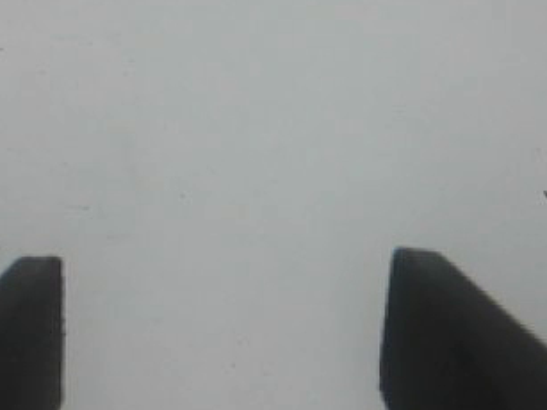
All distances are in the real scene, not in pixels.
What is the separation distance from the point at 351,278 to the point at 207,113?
11.7cm

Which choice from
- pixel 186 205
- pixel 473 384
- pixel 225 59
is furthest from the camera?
pixel 225 59

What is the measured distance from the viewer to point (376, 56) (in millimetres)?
488

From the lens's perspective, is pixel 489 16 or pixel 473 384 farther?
pixel 489 16

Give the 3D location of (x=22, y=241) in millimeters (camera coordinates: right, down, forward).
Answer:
(-117, 17, 417)

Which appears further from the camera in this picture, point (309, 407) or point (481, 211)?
point (481, 211)

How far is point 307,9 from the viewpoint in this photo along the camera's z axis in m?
0.507

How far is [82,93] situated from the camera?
1.531ft

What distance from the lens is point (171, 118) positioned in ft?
1.504

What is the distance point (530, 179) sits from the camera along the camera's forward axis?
17.50 inches

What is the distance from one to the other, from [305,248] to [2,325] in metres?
0.326

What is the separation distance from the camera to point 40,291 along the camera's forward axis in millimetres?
105

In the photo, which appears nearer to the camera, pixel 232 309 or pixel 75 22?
pixel 232 309

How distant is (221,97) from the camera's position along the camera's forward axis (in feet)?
1.534

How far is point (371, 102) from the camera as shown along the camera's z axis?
1.535 feet

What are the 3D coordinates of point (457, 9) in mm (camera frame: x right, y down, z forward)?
(105, -112, 509)

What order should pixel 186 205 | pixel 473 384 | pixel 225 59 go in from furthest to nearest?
pixel 225 59 > pixel 186 205 > pixel 473 384

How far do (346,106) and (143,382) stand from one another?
0.581 feet

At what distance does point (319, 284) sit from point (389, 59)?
145 mm

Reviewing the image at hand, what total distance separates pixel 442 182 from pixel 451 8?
4.88 inches

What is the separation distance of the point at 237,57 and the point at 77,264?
0.148 meters

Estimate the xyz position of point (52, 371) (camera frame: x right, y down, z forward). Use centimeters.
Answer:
(-2.8, 2.0, 11.3)

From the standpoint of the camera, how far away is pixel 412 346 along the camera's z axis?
111 mm
